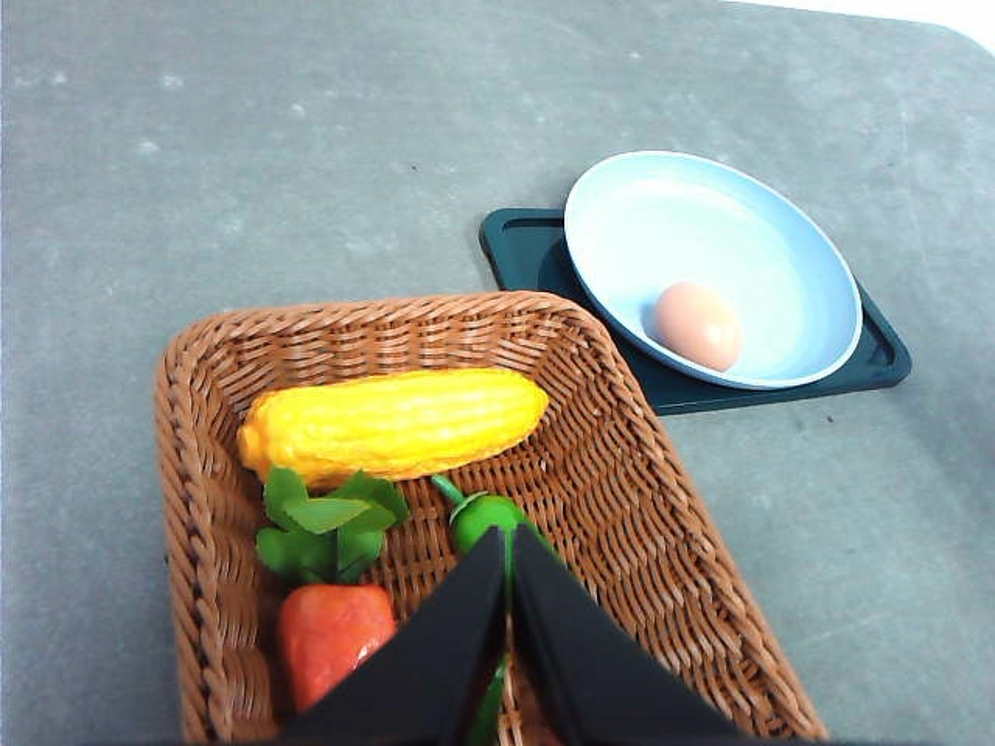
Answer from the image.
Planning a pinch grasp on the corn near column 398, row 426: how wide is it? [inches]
1.7 inches.
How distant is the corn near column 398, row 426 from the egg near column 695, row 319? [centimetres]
19.5 centimetres.
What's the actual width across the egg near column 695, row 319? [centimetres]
5.4 centimetres.
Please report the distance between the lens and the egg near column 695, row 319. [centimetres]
40.0 centimetres.
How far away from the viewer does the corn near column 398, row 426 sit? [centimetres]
28.5 centimetres.
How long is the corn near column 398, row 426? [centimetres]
13.3 centimetres.
